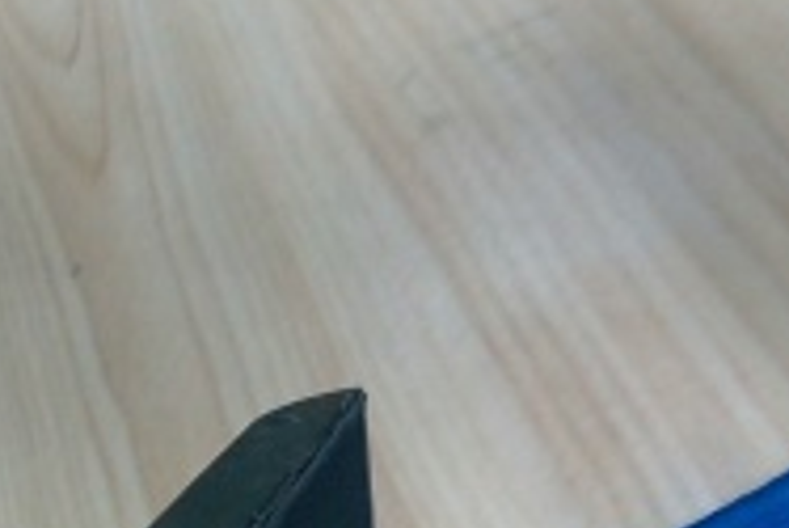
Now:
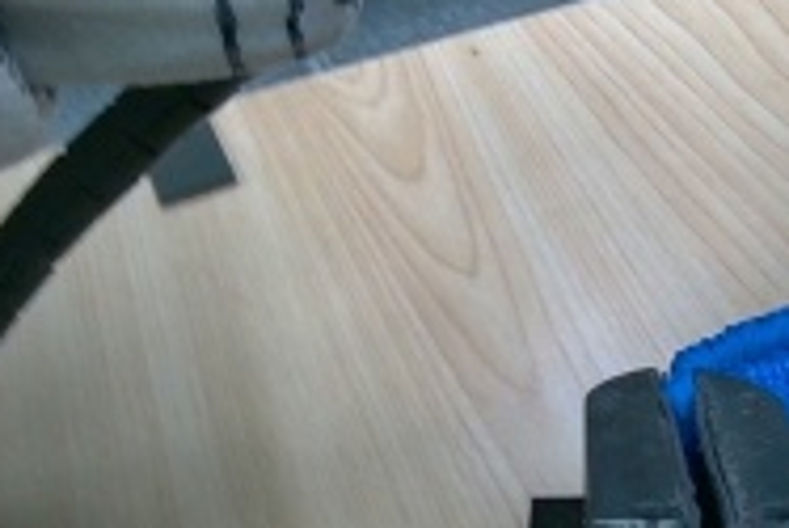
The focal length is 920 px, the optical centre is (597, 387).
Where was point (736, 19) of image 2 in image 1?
out of view
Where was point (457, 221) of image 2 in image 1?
[68, 12]
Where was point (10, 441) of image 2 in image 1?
out of view
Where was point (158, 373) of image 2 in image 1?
out of view
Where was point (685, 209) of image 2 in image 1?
out of view
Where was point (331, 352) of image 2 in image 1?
out of view
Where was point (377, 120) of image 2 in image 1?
out of view
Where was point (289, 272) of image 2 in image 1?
out of view
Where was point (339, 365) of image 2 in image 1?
out of view
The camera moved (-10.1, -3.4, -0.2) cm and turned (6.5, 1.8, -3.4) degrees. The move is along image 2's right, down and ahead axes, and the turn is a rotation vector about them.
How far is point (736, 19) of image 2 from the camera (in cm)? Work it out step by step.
In image 1: out of view, so can't triangulate
Depth by eye ≈ 29.3 cm
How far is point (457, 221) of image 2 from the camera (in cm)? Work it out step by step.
In image 1: (68, 12)
Lens distortion: small
With the camera's turn undone = (68, 12) rotated by (-6.5, -1.8, 3.4) degrees = (71, 93)
Shift in x = 71 − 457 = -386 px
Pixels from centre = 71 − 597 = -526 px
Depth = (focal length × move right − pixels from centre × move ahead) ÷ shift = (920 × (-10.1) − (-526) × (-0.2)) ÷ (-386) = (-9292 − 105.2) ÷ (-386) = -9397.2 ÷ (-386) = 24.3 cm
